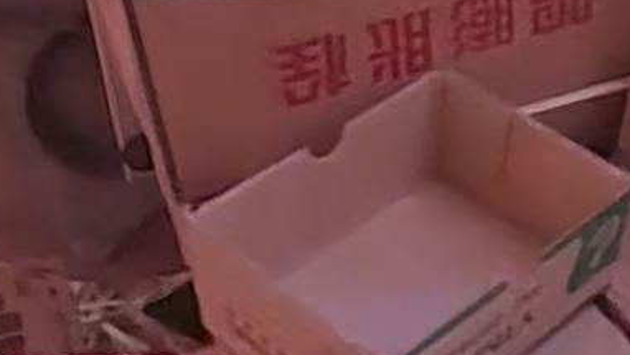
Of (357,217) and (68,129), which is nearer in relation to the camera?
(357,217)

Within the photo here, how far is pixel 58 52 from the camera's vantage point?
106.5cm

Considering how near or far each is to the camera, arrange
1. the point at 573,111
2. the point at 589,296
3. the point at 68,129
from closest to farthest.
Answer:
the point at 589,296 < the point at 573,111 < the point at 68,129

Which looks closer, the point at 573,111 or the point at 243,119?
the point at 243,119

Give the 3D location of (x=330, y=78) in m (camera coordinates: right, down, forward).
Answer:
(0.009, -0.053, 0.608)

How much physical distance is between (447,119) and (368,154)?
4.8 cm

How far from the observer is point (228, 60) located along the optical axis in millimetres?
583

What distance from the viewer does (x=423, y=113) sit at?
0.62m

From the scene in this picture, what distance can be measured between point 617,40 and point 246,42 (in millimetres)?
229

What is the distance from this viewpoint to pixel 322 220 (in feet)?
1.96

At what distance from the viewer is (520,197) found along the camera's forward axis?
0.61 meters

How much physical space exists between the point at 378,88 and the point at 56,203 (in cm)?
65.1

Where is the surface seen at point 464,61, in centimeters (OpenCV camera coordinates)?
(8.5, -6.6, 63.4)

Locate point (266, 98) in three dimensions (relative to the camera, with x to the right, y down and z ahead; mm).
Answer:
(-26, -42, 600)

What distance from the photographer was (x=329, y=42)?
0.60 m

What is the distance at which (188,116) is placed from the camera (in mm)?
588

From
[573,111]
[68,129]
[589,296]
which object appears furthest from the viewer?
[68,129]

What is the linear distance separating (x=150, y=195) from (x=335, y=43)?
60.5cm

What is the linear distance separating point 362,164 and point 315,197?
38mm

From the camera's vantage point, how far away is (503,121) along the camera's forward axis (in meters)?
0.59

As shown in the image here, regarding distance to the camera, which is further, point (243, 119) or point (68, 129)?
point (68, 129)

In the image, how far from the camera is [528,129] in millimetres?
578

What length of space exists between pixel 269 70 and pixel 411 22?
3.19 inches
